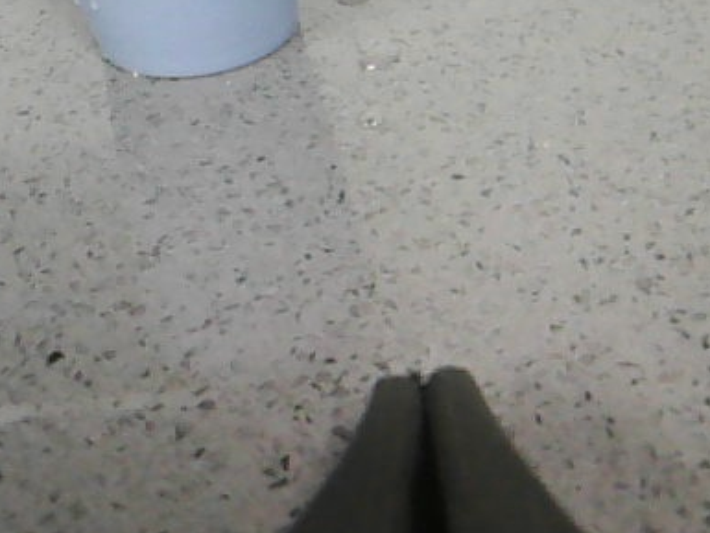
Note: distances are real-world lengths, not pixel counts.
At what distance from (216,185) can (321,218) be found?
0.028 m

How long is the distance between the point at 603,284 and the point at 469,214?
1.32 inches

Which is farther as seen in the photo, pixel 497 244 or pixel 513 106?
pixel 513 106

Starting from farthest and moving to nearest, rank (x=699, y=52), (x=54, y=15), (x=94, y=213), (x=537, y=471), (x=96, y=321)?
(x=54, y=15) > (x=699, y=52) > (x=94, y=213) > (x=96, y=321) > (x=537, y=471)

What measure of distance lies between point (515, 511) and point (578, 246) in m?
0.106

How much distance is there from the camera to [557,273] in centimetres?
17.5

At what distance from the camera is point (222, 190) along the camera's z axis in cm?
20.3

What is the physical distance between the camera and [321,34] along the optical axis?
254mm

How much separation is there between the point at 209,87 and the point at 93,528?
0.126 meters

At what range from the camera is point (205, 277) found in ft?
0.601

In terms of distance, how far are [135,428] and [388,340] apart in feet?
0.148

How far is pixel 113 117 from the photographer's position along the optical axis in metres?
0.230

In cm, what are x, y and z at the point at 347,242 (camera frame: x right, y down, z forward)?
(-0.2, -0.5, 18.7)

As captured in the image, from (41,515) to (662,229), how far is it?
124 mm

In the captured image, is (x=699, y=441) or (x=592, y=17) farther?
(x=592, y=17)

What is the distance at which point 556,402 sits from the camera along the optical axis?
15.2 cm

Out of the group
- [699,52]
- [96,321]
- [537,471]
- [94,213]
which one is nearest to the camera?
[537,471]

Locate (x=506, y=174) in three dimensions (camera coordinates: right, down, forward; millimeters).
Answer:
(34, -21, 199)

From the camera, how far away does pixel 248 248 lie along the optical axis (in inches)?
7.42

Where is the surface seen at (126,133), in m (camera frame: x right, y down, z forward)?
(-0.055, -0.032, 0.224)

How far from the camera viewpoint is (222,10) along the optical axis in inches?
8.98

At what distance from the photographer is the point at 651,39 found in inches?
9.34

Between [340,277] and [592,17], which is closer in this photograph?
[340,277]
